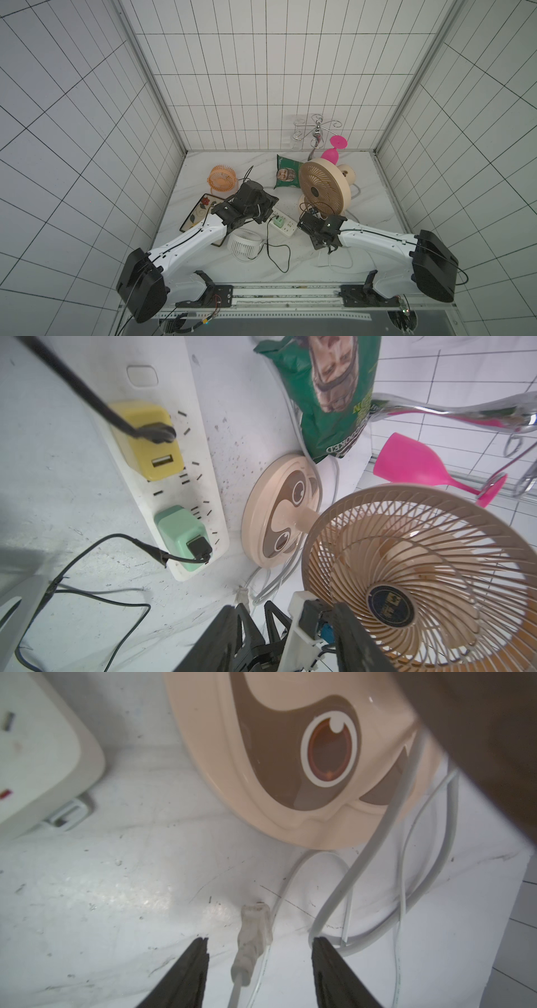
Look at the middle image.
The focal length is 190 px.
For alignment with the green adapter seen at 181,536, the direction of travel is left.
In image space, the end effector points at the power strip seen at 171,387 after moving up.
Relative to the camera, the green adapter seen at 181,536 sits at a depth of 16.2 cm.
